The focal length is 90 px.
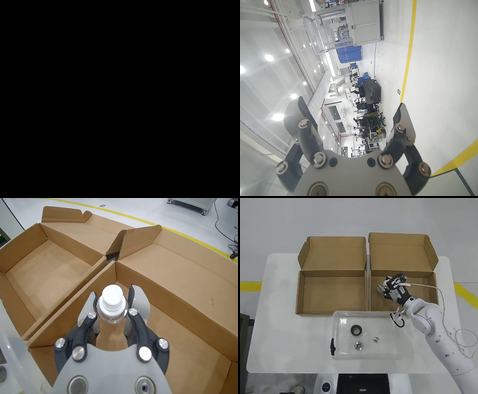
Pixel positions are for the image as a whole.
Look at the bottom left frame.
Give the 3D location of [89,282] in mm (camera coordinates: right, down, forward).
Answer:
(-49, -18, 165)

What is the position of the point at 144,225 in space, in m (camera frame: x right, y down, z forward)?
(0.487, -1.095, 1.425)

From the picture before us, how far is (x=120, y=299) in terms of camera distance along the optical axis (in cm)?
8.3

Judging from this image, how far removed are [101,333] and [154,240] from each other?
0.321 meters

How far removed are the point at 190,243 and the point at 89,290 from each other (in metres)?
0.330

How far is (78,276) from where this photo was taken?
0.835 feet

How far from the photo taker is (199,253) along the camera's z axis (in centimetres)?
24.5

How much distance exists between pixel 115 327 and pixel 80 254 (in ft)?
0.746

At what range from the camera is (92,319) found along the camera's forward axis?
0.083 meters

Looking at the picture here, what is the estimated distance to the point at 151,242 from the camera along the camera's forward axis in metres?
0.271

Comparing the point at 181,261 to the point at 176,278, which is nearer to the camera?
the point at 176,278

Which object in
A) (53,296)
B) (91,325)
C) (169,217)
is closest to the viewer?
(91,325)

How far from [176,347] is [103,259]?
0.764ft

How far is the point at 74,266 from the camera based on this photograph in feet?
0.893

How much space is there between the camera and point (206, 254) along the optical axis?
9.29 inches

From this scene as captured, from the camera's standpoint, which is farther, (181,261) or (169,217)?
(169,217)

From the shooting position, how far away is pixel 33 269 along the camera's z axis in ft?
0.911

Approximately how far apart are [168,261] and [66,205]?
3.013m

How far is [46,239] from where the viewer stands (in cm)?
33.1

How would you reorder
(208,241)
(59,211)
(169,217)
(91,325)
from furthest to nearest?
(169,217)
(208,241)
(59,211)
(91,325)

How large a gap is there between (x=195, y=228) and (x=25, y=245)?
2.141 metres

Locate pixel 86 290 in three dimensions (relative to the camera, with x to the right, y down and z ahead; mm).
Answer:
(-54, -2, 163)

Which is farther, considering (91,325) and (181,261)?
(181,261)
